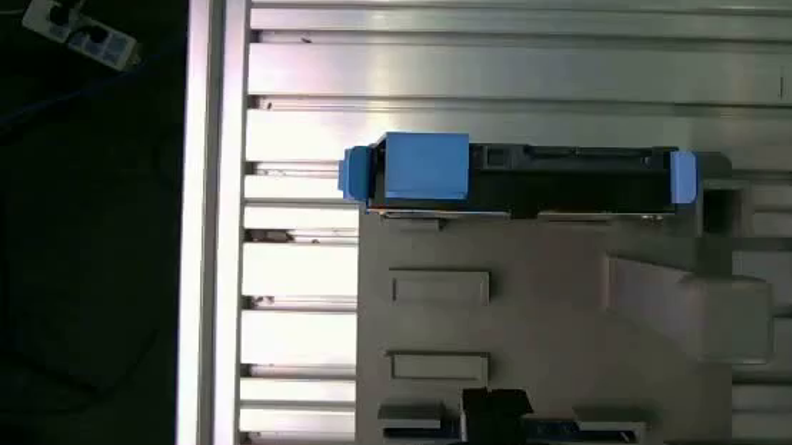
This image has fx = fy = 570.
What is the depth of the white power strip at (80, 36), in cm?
114.0
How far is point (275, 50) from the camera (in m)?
0.336
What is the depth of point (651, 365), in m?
0.322
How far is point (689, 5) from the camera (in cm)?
33.6
